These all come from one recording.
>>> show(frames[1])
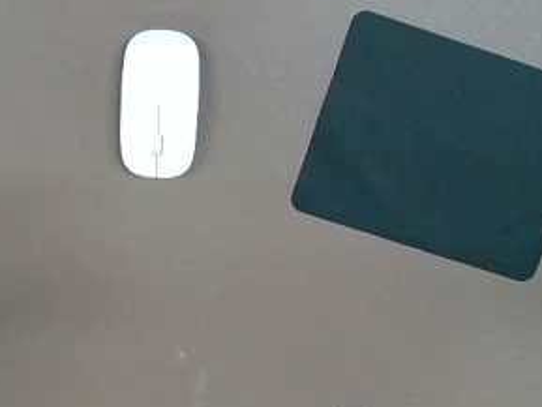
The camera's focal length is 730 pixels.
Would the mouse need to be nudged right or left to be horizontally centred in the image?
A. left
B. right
B
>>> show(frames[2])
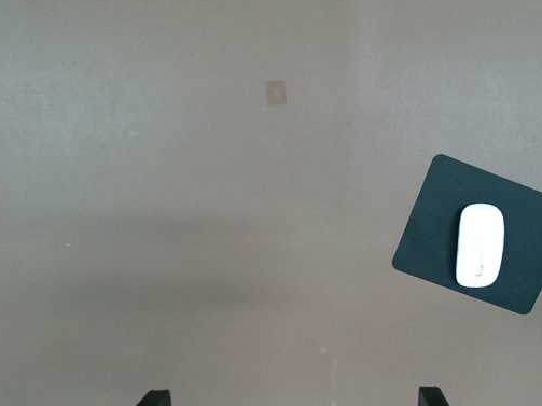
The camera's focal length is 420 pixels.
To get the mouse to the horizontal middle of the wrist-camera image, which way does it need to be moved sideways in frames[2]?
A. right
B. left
B
